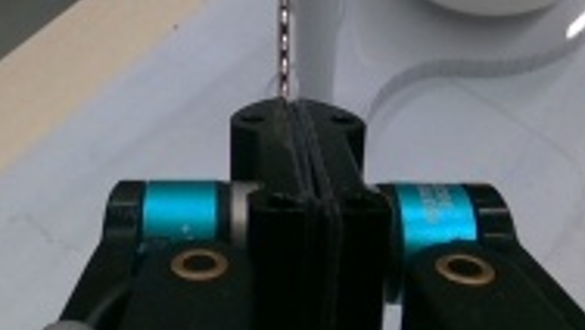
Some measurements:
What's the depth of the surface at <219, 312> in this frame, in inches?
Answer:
2.6 in, roughly.
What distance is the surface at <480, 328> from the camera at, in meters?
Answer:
0.065 m.
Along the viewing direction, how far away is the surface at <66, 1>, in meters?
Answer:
Its depth is about 1.296 m.
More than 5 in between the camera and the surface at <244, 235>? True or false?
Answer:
false
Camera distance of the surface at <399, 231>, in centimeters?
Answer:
The depth is 8.6 cm.
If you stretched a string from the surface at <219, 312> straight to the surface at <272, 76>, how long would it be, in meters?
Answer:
roughly 0.334 m
